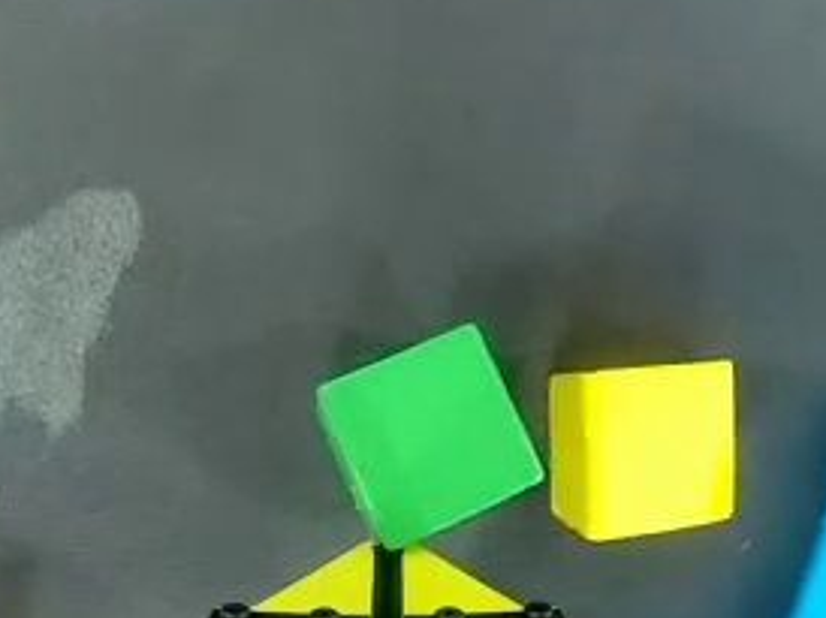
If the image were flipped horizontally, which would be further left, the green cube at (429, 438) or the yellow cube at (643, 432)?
the yellow cube
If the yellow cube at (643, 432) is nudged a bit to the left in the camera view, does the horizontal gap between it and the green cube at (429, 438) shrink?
yes
